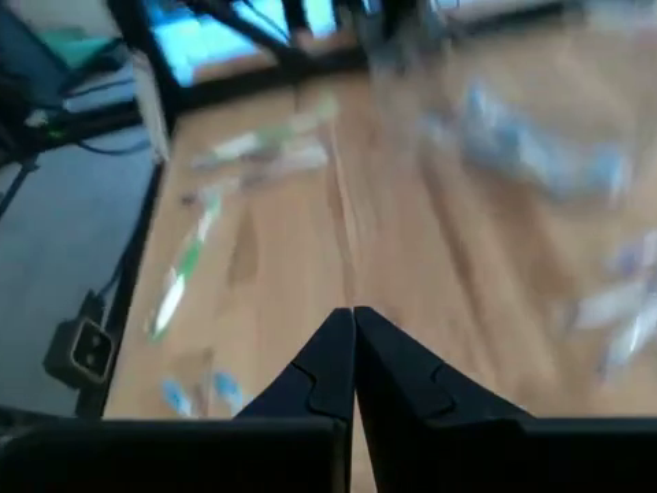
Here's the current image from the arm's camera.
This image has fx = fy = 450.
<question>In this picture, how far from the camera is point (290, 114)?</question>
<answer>Approx. 0.609 m.</answer>
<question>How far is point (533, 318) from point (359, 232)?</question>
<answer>Approx. 0.173 m.</answer>
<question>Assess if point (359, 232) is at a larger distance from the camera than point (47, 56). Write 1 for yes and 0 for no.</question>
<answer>0</answer>
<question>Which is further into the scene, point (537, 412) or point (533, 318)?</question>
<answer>Point (533, 318).</answer>
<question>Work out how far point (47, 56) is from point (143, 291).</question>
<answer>Approx. 3.121 m.</answer>
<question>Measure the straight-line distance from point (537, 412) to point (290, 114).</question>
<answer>Approx. 0.469 m.</answer>
